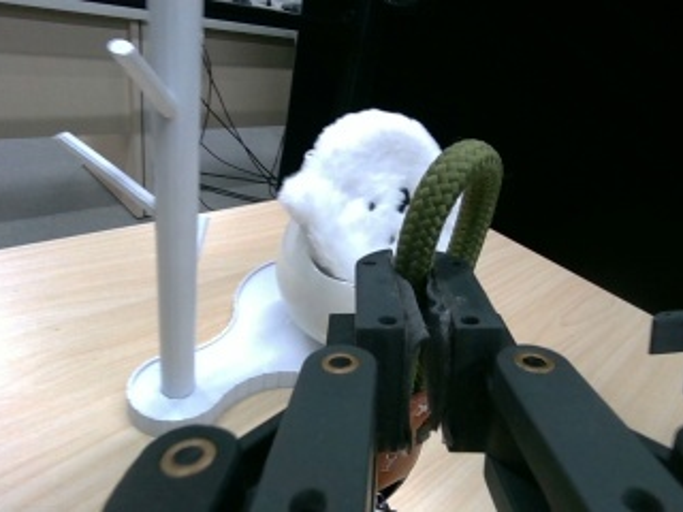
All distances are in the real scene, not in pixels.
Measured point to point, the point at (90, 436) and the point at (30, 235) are 1.51 m apart.
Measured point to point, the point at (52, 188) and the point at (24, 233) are 0.34 m apart.
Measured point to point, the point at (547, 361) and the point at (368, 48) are 1.41 m apart.
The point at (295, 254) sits 0.31 m from the camera.
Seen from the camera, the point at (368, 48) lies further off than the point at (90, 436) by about 1.06 m.
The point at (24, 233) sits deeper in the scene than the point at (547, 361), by 1.46 m.
